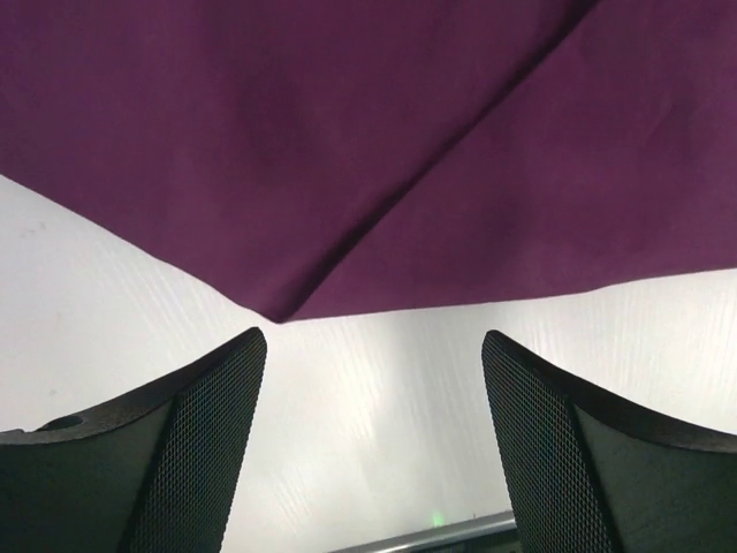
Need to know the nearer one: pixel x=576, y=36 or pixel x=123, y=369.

In the comparison between pixel x=576, y=36 and pixel x=123, y=369, the closer to the camera is pixel x=576, y=36.

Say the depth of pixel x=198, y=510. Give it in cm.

The range from the camera to pixel x=198, y=510 is 9.6cm.

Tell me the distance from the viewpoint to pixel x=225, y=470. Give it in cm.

The camera depth at pixel x=225, y=470 is 11.2cm.

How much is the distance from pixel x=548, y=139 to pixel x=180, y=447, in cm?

The estimated distance from pixel x=180, y=447 to pixel x=548, y=139 is 19.2cm.

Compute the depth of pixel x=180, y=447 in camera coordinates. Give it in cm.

The estimated depth of pixel x=180, y=447 from the camera is 8.7cm.

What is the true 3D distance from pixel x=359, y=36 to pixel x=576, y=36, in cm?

The distance of pixel x=359, y=36 from pixel x=576, y=36 is about 9.0cm.

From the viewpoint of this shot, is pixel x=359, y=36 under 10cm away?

no

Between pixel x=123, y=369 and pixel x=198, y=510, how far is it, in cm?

distance from pixel x=198, y=510 to pixel x=123, y=369 is roughly 18.1cm

